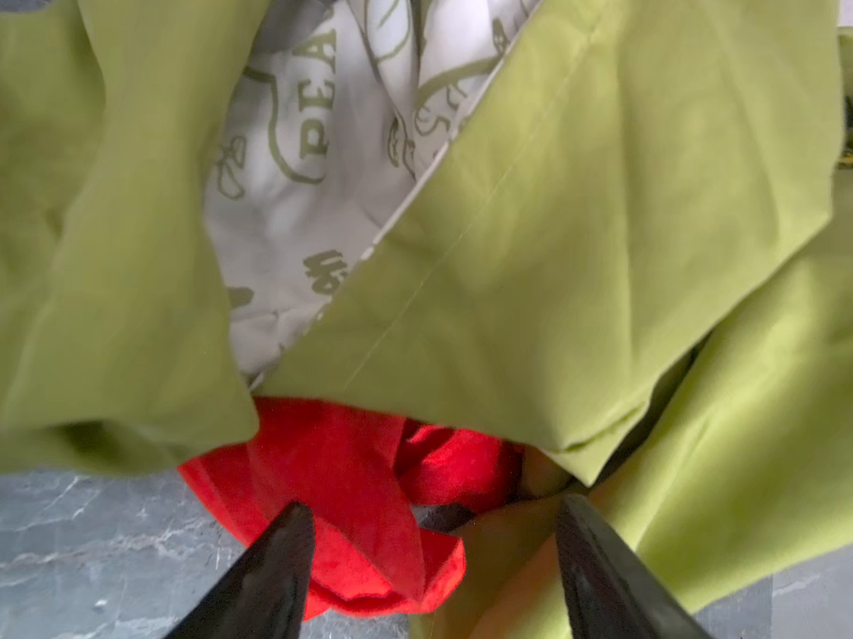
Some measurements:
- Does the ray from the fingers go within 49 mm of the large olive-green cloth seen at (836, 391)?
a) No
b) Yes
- a
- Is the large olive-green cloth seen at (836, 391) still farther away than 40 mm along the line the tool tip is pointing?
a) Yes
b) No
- b
